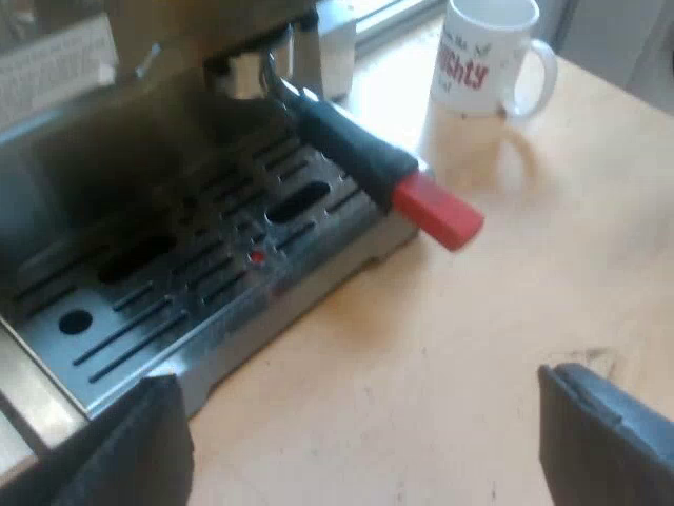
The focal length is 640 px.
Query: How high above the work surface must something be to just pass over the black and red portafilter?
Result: Approx. 15.9 centimeters
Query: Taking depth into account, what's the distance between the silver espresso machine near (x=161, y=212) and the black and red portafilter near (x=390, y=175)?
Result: Approx. 17.9 centimeters
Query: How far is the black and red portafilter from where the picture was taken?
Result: Approx. 33.6 centimeters
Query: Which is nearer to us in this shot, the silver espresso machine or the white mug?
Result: The silver espresso machine
